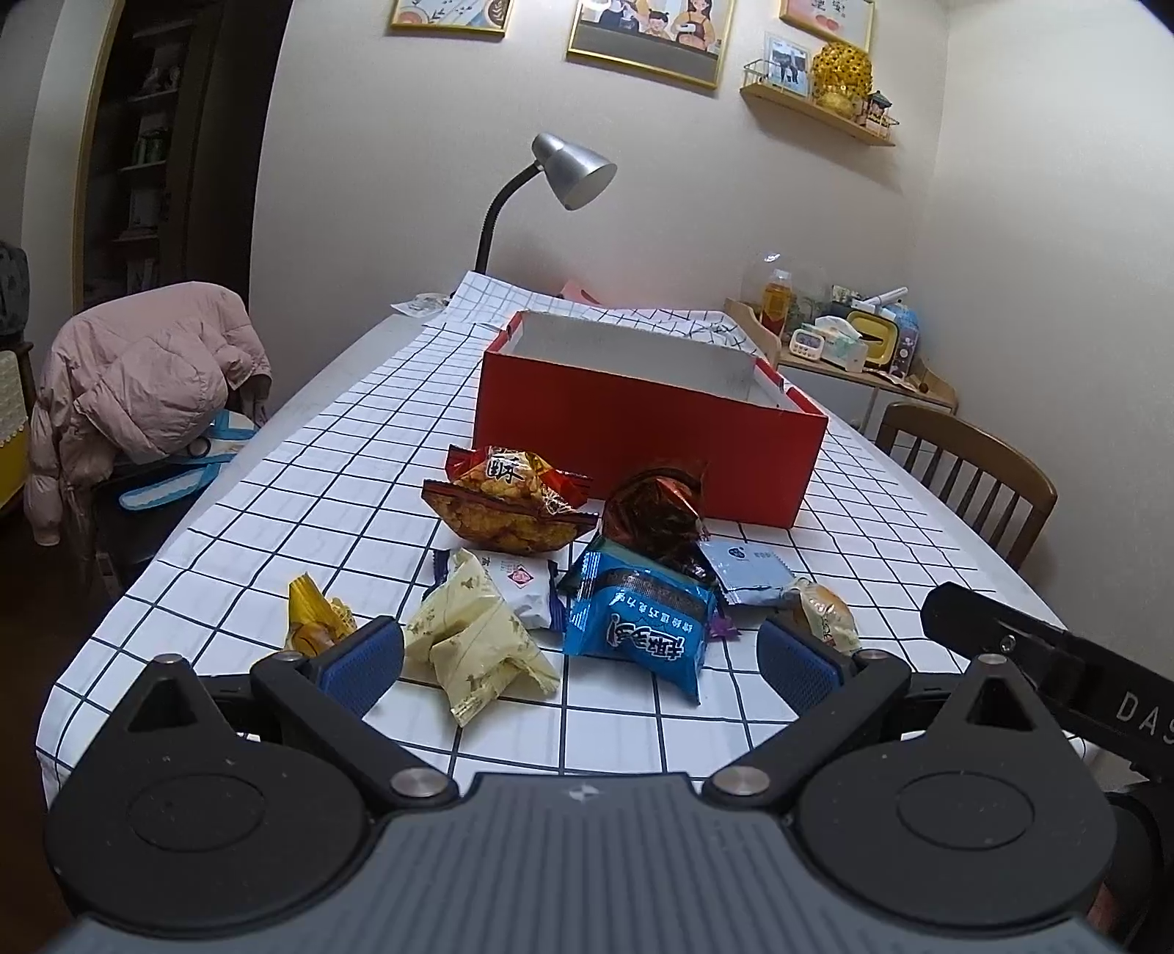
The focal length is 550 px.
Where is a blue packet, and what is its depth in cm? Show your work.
Location: (642, 614)
Edges: (576, 593), (706, 641)
Apparent size = sqrt((706 - 576)^2 + (641 - 593)^2) = 139 px
True size: about 7.3 cm
Distance = focal length * true size / apparent size = 550 * 7.3 / 139 = 28.9 cm
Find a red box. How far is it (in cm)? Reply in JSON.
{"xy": [609, 402], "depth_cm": 39.9}
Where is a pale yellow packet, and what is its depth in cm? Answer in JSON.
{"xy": [462, 630], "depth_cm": 23.6}
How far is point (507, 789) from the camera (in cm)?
5.8
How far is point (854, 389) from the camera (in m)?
1.136
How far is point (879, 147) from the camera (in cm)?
116.7
